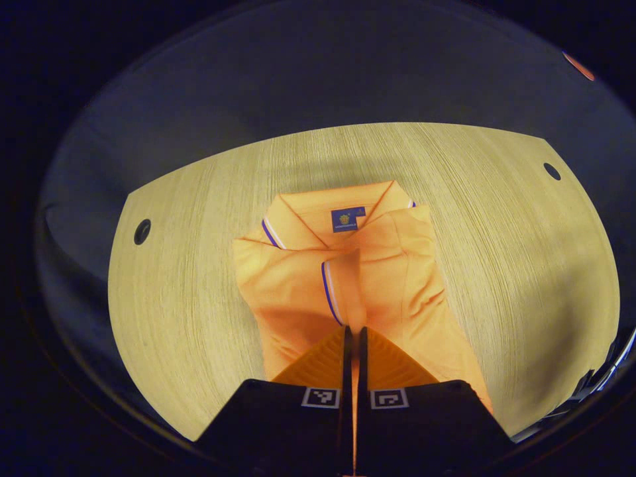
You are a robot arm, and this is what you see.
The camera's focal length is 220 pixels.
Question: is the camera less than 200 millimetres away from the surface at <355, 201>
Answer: nope

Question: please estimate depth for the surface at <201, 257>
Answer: 284 millimetres

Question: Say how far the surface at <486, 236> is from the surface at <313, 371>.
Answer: 276 millimetres

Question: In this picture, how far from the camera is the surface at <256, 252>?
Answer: 243 millimetres

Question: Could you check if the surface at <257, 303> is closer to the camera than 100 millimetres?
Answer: nope

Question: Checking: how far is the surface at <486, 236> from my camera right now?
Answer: 219 millimetres

